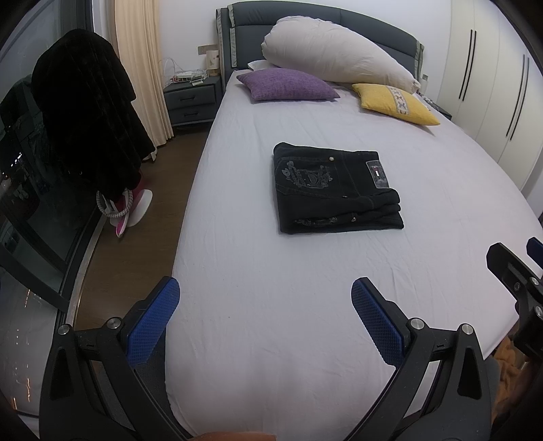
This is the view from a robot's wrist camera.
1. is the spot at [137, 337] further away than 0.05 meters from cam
Yes
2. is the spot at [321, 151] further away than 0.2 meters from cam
Yes
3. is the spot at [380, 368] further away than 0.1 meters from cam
Yes
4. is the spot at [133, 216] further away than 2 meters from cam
No
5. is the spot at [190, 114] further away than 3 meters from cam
No
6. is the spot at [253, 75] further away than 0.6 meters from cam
Yes
